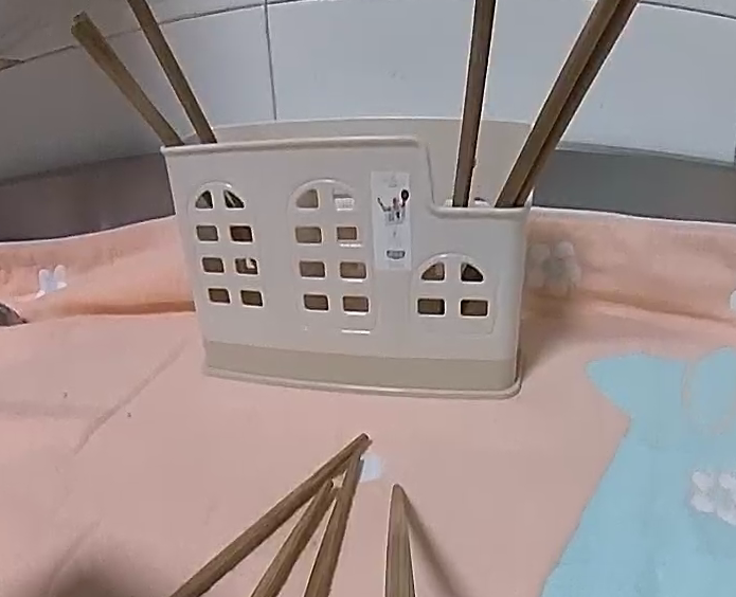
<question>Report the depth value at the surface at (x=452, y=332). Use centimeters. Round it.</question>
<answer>About 34 centimeters.</answer>
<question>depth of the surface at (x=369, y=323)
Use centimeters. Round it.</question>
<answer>About 35 centimeters.</answer>
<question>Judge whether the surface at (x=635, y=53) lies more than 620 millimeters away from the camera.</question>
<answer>No.</answer>
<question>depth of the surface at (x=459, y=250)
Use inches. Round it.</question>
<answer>About 13 inches.</answer>
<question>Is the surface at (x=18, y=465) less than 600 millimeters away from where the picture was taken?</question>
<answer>Yes.</answer>
